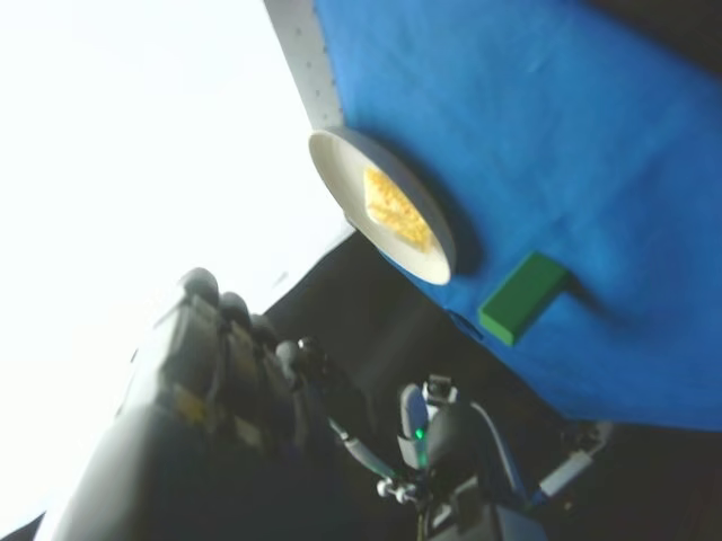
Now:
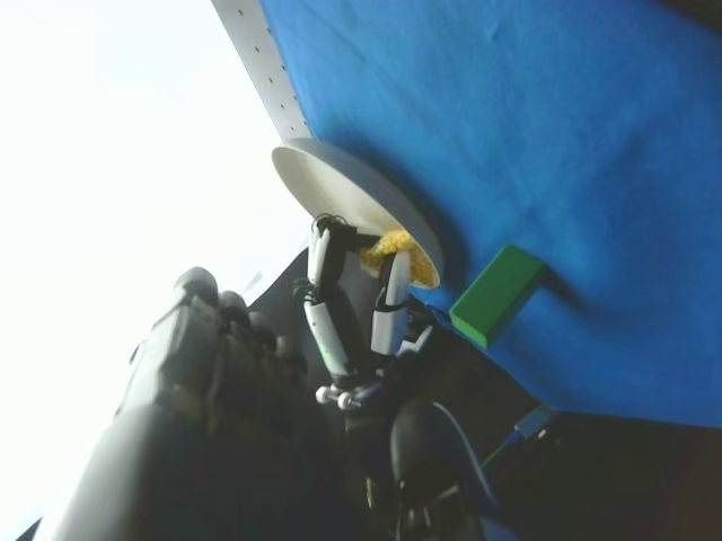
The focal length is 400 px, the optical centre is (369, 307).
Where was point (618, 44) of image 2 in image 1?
[641, 84]
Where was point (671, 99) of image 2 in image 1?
[685, 131]
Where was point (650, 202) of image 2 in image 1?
[665, 217]
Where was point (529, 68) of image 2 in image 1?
[562, 98]
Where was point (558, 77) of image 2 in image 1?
[588, 107]
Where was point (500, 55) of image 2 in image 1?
[537, 86]
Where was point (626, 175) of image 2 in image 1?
[645, 193]
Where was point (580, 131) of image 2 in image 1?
[605, 153]
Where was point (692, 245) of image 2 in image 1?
[702, 255]
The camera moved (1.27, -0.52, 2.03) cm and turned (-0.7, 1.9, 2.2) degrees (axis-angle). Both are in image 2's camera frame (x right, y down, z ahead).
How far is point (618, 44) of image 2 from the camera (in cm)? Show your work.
Match in image 1: (641, 84)
Lens distortion: too large to triangulate
Estimated depth ~ 9.7 cm
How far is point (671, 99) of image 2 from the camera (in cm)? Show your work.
Match in image 1: (685, 131)
Lens distortion: too large to triangulate
Estimated depth ~ 9.8 cm
